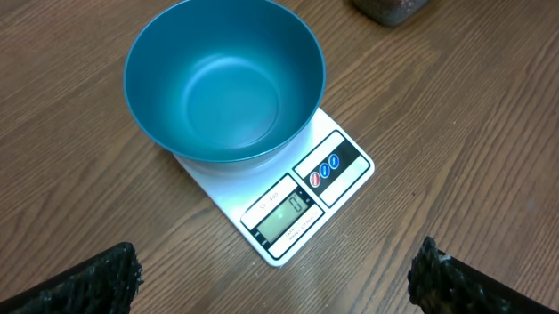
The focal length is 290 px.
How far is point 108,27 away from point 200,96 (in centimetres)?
19.5

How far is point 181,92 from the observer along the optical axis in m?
0.295

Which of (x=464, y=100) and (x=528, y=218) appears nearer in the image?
(x=528, y=218)

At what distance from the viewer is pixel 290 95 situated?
11.69 inches

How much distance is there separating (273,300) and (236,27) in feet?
0.890

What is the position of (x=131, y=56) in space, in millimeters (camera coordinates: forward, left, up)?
(242, 124, 84)

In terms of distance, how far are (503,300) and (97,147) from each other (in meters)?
0.362

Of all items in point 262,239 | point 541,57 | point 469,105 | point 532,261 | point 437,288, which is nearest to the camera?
point 437,288

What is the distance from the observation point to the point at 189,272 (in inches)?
10.96

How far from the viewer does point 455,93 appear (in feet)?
1.188

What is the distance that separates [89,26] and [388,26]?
15.60 inches

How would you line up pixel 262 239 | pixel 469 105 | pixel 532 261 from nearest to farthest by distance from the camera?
pixel 262 239 < pixel 532 261 < pixel 469 105

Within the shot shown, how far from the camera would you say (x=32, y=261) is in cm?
27.7

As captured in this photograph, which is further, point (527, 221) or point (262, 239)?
point (527, 221)

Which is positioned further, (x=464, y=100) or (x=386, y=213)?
(x=464, y=100)

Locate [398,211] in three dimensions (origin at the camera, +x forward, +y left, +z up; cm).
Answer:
(30.7, -12.7, -5.8)

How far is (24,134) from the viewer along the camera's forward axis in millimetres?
322

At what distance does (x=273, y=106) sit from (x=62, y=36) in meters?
0.299

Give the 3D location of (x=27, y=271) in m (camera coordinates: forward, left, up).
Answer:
(0.274, 0.240, -0.109)

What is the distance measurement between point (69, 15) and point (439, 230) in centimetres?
52.6

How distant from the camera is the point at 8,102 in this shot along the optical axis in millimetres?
334

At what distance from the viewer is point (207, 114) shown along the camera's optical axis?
29.6 cm

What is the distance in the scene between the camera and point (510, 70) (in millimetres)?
378
